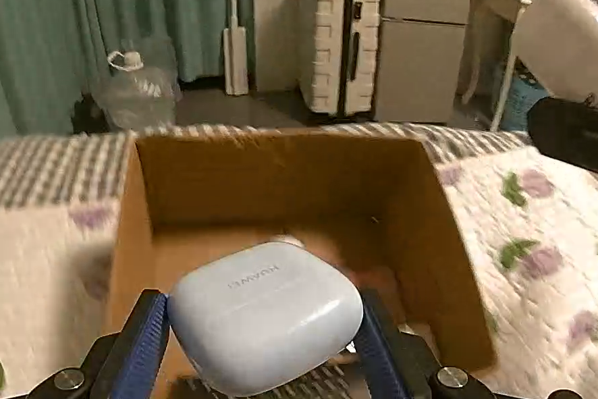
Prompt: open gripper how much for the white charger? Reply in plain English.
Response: 1.8 in or so.

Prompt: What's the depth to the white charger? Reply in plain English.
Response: 3.8 in or so.

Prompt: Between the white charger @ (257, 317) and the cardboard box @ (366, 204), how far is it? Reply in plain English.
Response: roughly 11.3 in

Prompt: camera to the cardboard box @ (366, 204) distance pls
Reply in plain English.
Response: Depth: 14.4 in.

